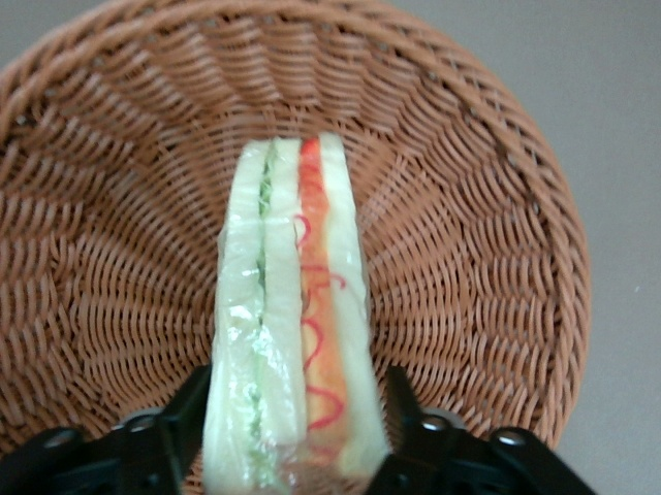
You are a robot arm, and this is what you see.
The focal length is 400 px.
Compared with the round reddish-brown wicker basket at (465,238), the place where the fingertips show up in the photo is lower.
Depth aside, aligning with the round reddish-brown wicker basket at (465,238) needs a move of 3.3in to the right and 2.0in up.
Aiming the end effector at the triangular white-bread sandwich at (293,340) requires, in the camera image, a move up.
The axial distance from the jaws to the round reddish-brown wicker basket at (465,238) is 2.3in.
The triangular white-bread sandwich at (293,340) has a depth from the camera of 5.0in.
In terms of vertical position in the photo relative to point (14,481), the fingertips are further up.
